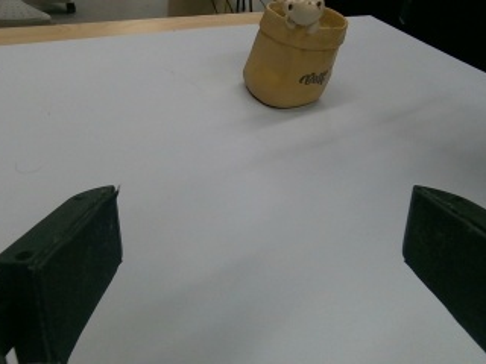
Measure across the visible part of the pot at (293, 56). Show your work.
Physical size ≈ 7.5 cm
Opposite edges: (255, 39), (333, 66)
Apparent size = √((333 − 255)² + (66 − 39)²) = 83 px
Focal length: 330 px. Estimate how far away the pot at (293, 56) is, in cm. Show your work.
Distance = focal length × physical size / apparent size = 330 × 7.5 / 83 = 29.8 cm
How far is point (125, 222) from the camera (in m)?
0.20
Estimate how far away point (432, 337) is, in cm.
17.5
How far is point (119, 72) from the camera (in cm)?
32.1
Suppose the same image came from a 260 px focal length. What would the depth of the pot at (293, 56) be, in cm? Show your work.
Distance = focal length × physical size / apparent size = 260 × 7.5 / 83 = 23.5 cm
